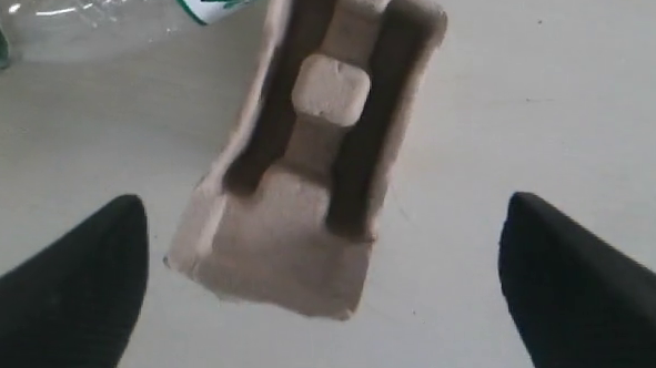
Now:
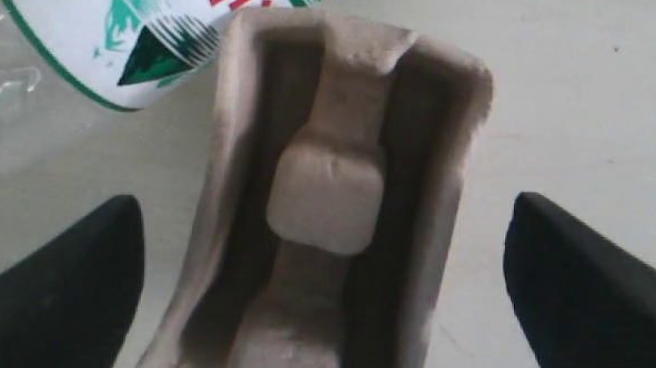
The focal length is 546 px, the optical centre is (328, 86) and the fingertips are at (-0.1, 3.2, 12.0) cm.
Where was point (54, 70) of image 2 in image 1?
out of view
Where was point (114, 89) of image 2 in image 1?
[198, 3]
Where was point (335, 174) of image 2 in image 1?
[340, 72]
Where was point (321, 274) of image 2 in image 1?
[320, 149]
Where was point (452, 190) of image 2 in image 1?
[414, 89]
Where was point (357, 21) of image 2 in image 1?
out of view
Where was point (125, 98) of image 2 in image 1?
[203, 12]
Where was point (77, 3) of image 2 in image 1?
out of view
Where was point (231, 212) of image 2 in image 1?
[266, 95]
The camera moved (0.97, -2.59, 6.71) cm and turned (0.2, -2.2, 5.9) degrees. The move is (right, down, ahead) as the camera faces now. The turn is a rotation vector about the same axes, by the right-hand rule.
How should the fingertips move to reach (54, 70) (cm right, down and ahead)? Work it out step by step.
Match in image 1: out of view, so can't triangulate
Estimated depth ≈ 12.8 cm
Right of the camera = (x − centre x) × depth / focal length = (54 − 328) × 12.8 / 546 = -6.4 cm
Down from the camera = (y − centre y) × depth / focal length = (70 − 86) × 12.8 / 546 = -0.4 cm
Offset = (right, down, depth) − fingertips = (-6.4, -0.4, 12.8) − (-0.1, 3.2, 12.0) = (-6.3, -3.6, 0.8) cm
If I closed now, would that point be between the fingertips? no
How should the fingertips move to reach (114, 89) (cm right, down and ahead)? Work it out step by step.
Match in image 1: (198, 3)
Lens distortion: small
Without the rotation = (198, 3) rotated by (-0.2, 2.2, -5.9) degrees = (212, 18)
Shift in x = 212 − 114 = 98 px
Pixels from centre = 212 − 328 = -116 px
Depth = (focal length × move right − pixels from centre × move ahead) / shift = (546 × 0.97 − (-116) × 6.71) / 98 = (529.62 − (-778.36)) / 98 = 1307.98 / 98 = 13.3 cm
Right of the camera = (x − centre x) × depth / focal length = (114 − 328) × 13.3 / 546 = -5.2 cm
Down from the camera = (y − centre y) × depth / focal length = (89 − 86) × 13.3 / 546 = 0.1 cm
Offset = (right, down, depth) − fingertips = (-5.2, 0.1, 13.3) − (-0.1, 3.2, 12.0) = (-5.1, -3.1, 1.3) cm
If I closed now, would that point be between the fingertips? no
